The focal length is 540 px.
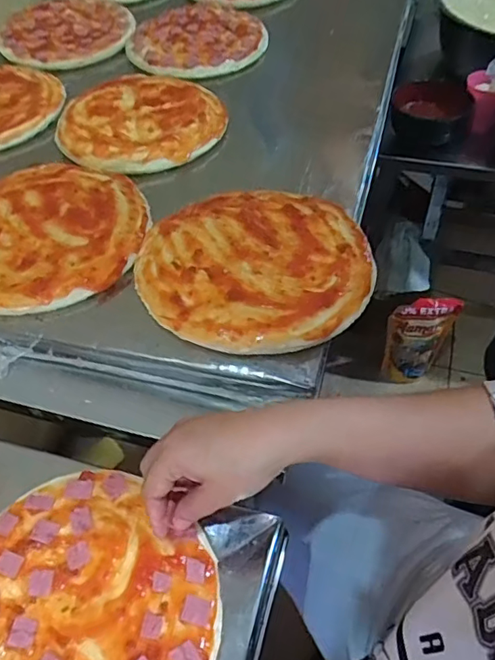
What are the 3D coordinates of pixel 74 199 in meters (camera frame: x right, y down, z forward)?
(-0.173, -0.130, 0.539)

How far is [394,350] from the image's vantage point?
1262 millimetres

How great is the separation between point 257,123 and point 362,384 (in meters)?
0.655

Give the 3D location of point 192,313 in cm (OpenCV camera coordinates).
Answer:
(-4.5, -1.4, 43.7)

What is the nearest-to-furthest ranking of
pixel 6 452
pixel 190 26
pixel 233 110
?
pixel 6 452 → pixel 190 26 → pixel 233 110

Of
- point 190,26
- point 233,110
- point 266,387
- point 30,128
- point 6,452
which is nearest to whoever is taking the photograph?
point 266,387

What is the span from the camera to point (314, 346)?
16.82 inches

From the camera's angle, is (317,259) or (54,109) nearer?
(317,259)

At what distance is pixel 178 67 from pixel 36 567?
0.635 meters

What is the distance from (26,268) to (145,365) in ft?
0.480

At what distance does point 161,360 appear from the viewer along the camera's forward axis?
44.0 centimetres

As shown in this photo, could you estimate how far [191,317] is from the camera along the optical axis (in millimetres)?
434

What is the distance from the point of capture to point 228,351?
1.388ft

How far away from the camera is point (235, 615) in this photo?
14.71 inches

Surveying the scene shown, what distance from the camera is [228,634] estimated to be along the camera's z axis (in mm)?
366

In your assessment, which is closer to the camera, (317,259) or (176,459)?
(176,459)

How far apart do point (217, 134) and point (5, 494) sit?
44.5 centimetres

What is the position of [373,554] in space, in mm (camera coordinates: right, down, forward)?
(126, 225, 541)

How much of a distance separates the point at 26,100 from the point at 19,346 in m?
0.379

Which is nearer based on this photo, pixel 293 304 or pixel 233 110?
pixel 293 304

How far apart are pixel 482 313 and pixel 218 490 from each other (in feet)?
4.296

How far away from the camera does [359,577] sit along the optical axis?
1.778 feet

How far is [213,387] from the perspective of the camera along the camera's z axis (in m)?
0.441
